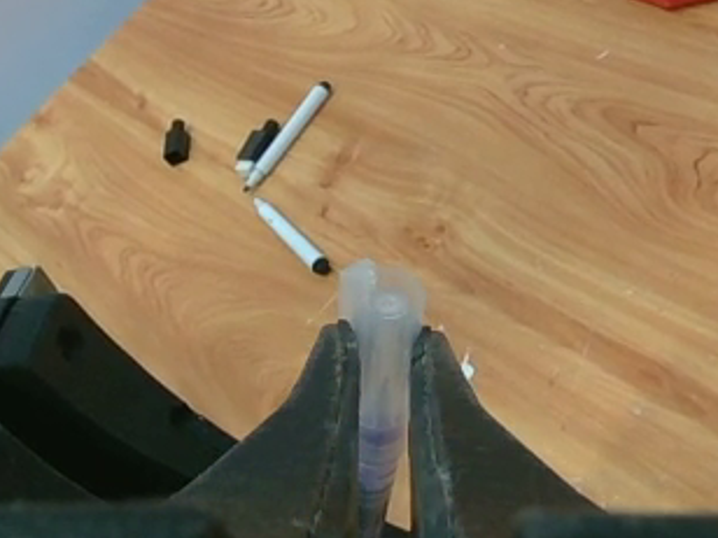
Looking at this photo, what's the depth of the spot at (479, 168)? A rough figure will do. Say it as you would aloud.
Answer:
forty-seven centimetres
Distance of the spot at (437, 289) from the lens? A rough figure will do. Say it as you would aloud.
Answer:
forty-four centimetres
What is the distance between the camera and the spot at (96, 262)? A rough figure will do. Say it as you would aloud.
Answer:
fifty-eight centimetres
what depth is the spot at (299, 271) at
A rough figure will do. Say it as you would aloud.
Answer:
forty-nine centimetres
